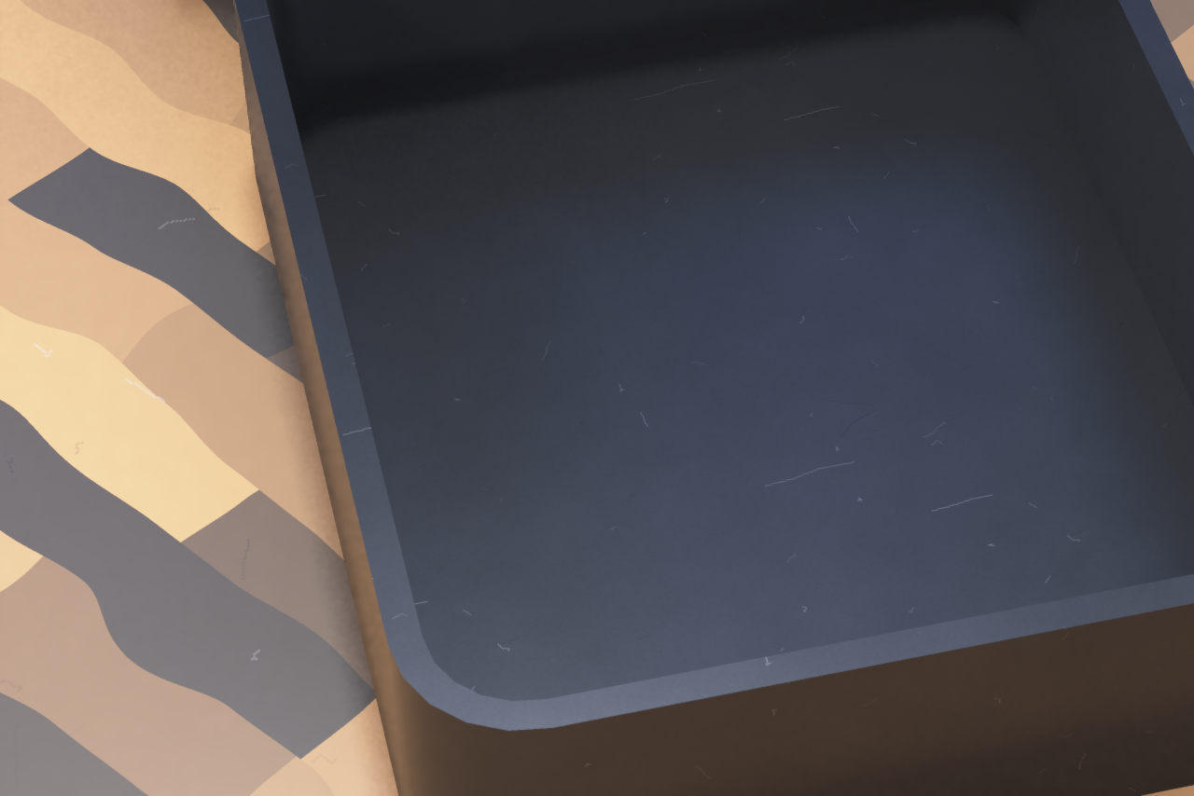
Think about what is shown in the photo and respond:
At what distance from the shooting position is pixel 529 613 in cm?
86.7

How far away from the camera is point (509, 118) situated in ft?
3.222

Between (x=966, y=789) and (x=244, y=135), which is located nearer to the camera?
(x=966, y=789)

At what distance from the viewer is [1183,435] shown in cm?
90.1

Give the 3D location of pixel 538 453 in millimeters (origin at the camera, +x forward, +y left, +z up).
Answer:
(901, 15, -14)

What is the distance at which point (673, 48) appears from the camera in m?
1.000

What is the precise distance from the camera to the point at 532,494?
2.926 feet

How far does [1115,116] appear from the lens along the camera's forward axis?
0.930m

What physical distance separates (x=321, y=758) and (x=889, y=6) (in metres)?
0.299

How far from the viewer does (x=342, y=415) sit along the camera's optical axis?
0.819 meters

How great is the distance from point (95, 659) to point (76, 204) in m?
0.158

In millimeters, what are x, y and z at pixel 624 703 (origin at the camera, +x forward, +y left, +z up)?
(763, -6, -66)

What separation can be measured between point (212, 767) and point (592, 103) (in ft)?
0.789

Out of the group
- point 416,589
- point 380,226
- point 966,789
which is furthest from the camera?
point 380,226

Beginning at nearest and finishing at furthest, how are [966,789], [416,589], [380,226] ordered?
[966,789], [416,589], [380,226]

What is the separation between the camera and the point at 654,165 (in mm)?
969

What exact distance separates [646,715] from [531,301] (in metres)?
0.199

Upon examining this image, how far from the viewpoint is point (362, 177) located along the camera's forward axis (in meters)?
0.968

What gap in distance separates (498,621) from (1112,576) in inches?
5.97

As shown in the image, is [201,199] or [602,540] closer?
[602,540]

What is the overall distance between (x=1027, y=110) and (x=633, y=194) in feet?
0.373

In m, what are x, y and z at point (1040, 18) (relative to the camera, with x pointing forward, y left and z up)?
(0.982, -0.123, 0.106)

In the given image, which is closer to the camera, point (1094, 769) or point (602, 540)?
point (1094, 769)
